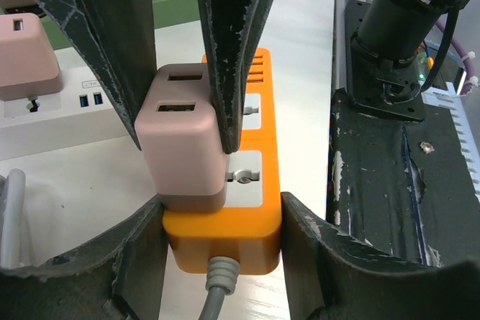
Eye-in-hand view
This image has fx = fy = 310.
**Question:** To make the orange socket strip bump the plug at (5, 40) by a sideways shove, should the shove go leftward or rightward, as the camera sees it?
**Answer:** Leftward

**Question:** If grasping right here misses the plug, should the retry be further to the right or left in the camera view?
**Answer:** Left

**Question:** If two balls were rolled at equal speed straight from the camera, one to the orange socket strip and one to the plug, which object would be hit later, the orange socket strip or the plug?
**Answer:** The plug

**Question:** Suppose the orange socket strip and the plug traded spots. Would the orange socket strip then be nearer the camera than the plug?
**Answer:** No

